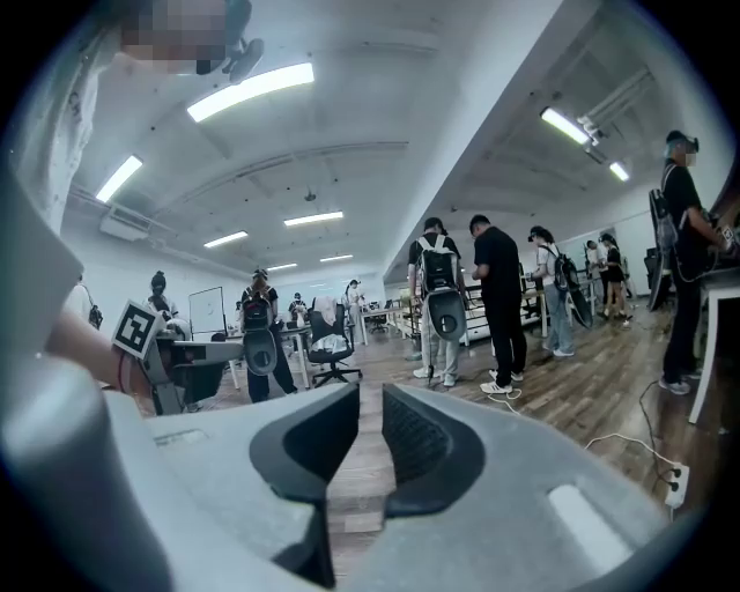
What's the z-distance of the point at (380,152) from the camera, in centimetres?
about 254.5 cm

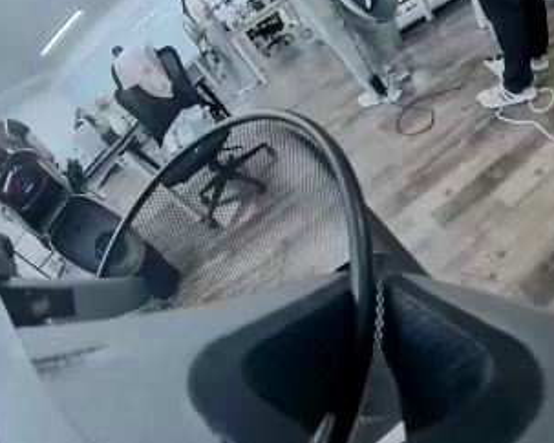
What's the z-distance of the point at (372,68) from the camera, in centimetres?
about 129.1 cm

